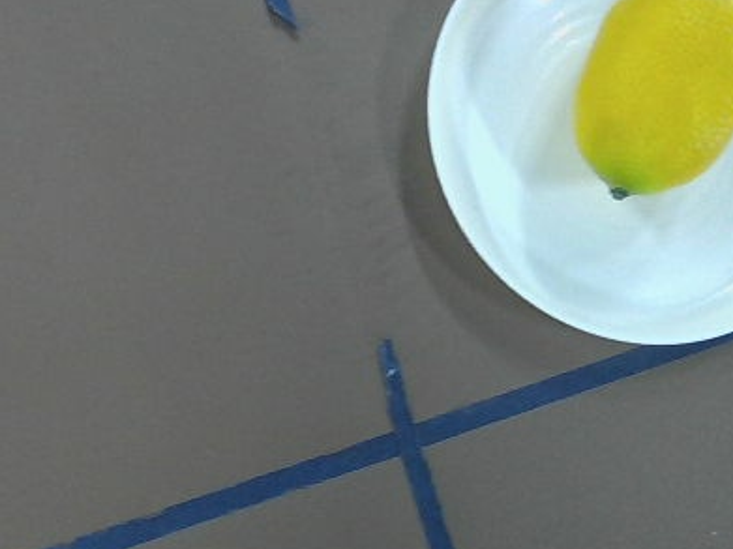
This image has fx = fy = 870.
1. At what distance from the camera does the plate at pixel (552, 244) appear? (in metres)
Estimated at 0.360 metres.
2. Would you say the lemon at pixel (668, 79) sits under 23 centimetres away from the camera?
No.
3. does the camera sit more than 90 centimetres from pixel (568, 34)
No.
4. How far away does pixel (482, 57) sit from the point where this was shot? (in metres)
I'd estimate 0.362 metres.
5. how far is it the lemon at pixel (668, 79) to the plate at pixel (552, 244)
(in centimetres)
It comes to 7.7 centimetres.
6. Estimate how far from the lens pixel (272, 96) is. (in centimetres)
Maybe 35.4 centimetres.
